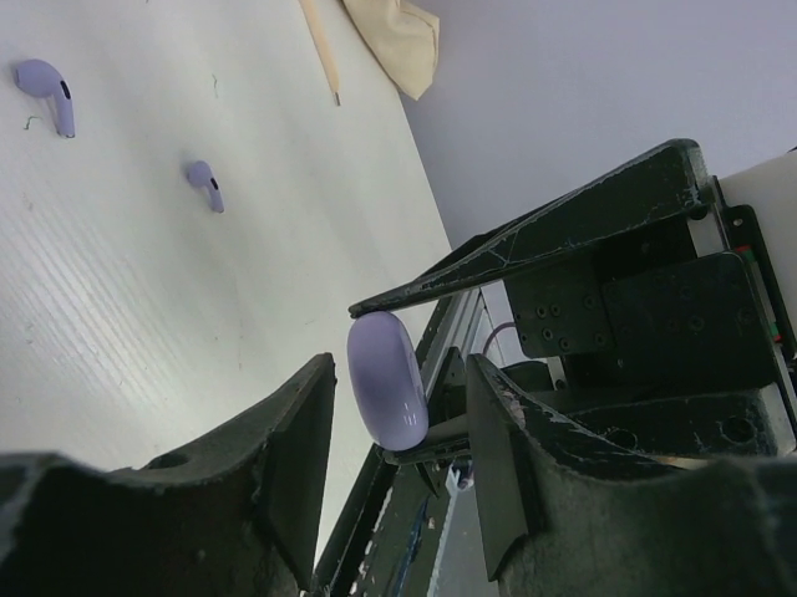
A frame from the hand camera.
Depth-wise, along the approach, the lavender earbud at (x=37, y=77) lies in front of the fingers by 13 cm.
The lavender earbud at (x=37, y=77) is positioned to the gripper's left.
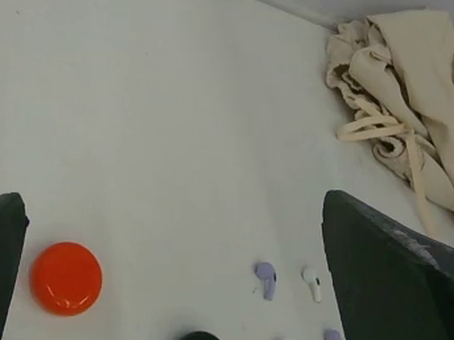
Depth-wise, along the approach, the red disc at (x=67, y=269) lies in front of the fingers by 7 cm.
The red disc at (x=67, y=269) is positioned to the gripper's left.
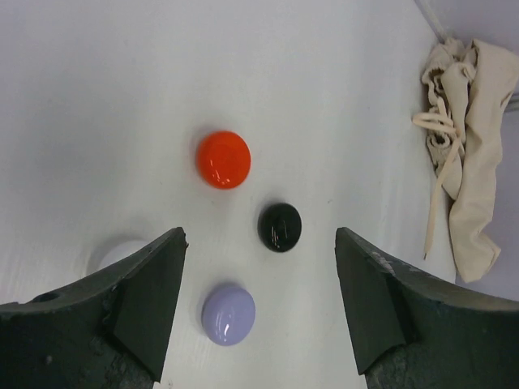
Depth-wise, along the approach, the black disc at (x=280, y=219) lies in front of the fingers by 9 cm.
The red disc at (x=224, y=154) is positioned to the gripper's left.
